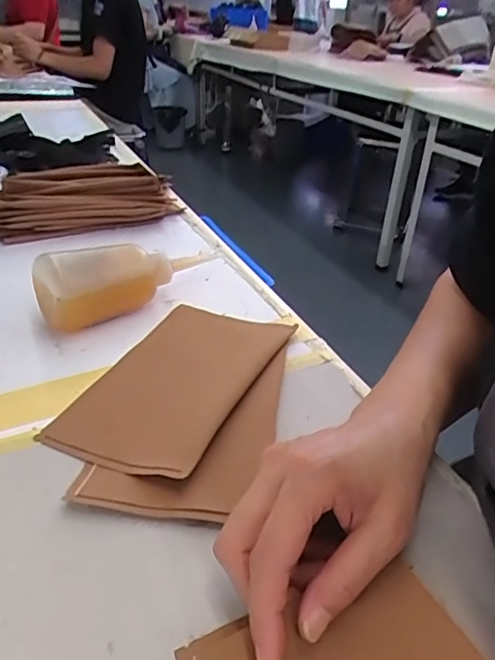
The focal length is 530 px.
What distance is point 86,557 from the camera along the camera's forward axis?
0.275 m

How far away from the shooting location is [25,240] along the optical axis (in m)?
0.605

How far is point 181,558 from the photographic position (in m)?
0.272

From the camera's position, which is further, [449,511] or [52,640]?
[449,511]

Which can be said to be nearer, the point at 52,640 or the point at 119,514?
the point at 52,640

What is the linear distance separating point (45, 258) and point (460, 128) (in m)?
2.122

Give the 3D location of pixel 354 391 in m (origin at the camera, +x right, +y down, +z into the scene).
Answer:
(0.080, 0.046, 0.394)

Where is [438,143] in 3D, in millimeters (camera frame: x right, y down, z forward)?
(724, -709, 2013)

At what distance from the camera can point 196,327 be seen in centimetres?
45.4

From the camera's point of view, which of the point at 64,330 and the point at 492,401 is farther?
the point at 64,330

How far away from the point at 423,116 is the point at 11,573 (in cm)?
226.3

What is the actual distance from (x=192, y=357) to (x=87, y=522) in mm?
151

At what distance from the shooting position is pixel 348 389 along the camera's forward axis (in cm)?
39.4

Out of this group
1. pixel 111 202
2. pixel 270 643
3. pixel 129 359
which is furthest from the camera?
pixel 111 202

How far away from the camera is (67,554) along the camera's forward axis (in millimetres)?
277

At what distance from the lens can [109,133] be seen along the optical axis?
0.984 meters

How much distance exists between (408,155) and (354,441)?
2147 millimetres

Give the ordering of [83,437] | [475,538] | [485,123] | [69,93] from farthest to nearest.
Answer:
1. [485,123]
2. [69,93]
3. [83,437]
4. [475,538]

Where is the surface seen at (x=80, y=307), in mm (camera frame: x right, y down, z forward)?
(-136, -18, 433)

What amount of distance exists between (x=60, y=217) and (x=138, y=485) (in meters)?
0.407

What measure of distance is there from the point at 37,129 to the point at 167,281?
97.7 centimetres

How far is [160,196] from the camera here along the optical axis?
0.659m

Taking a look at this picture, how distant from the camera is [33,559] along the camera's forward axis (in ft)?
0.899
